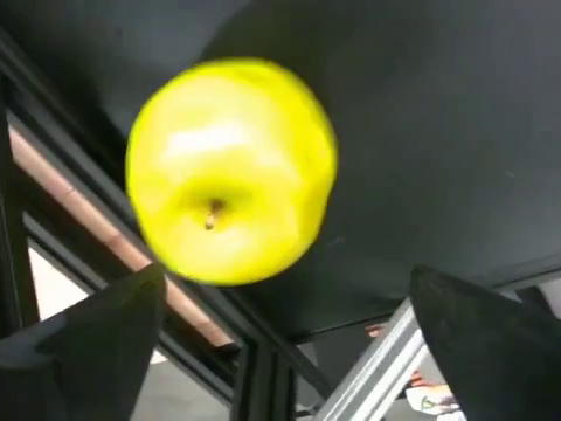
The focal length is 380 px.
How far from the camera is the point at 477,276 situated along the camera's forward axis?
0.222 metres

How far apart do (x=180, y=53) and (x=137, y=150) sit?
2.29 inches

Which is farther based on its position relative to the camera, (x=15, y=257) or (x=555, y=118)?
(x=555, y=118)

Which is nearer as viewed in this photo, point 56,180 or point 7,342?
point 7,342

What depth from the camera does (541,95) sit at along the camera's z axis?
15.4cm

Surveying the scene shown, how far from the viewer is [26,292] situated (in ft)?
0.372

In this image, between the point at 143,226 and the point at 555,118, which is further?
the point at 555,118

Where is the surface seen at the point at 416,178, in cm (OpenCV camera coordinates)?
(6.3, -1.5, 18.1)

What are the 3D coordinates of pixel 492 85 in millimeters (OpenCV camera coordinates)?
(82, -49, 152)

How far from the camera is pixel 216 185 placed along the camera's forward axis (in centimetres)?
11.0

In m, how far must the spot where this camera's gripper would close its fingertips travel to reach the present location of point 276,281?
0.125

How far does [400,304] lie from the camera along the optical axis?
242mm

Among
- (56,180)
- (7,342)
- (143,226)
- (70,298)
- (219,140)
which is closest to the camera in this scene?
(7,342)

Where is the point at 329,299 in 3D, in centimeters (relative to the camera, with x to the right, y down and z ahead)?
(3.0, 5.7, 24.2)

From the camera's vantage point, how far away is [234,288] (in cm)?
22.8

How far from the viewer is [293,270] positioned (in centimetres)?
22.6

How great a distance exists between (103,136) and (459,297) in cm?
15.8

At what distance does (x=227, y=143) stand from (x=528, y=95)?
125 millimetres

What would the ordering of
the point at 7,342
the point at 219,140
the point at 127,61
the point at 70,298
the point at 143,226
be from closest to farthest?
the point at 7,342
the point at 219,140
the point at 143,226
the point at 127,61
the point at 70,298

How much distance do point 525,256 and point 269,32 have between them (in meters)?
0.176

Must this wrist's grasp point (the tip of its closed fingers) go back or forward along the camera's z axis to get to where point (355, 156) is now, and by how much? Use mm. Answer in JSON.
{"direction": "forward", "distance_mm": 66}

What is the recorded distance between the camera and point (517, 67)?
148mm

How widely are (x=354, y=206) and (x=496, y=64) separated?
0.083m

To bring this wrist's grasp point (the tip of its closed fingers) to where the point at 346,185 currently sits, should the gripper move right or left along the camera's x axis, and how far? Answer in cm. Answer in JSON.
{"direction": "right", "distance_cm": 2.9}

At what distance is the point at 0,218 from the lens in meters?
0.113

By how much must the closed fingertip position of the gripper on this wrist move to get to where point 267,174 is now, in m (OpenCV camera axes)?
(-0.007, -0.031, 0.001)

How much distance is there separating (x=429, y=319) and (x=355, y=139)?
0.093 m
